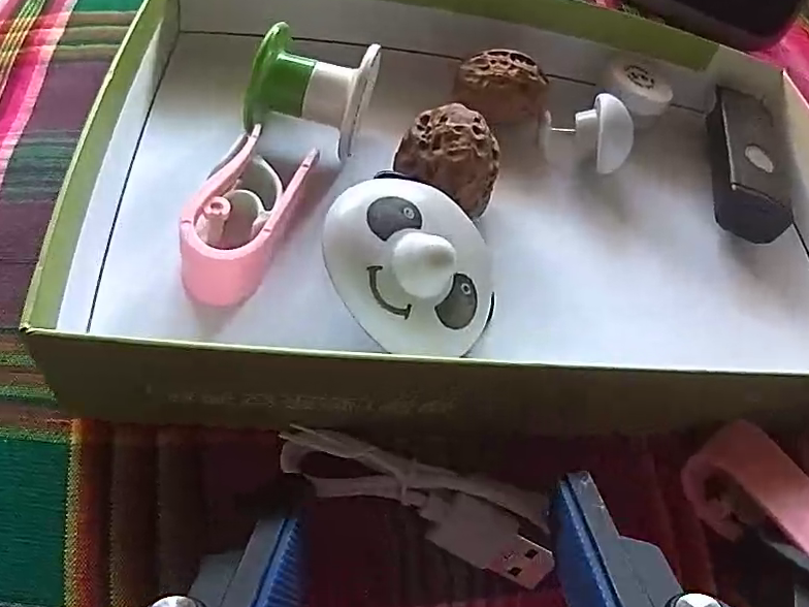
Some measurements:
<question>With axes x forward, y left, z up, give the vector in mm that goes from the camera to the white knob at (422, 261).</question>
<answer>(134, 2, 14)</answer>
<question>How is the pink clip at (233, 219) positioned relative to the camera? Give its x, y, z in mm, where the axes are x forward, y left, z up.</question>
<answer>(141, 46, 25)</answer>
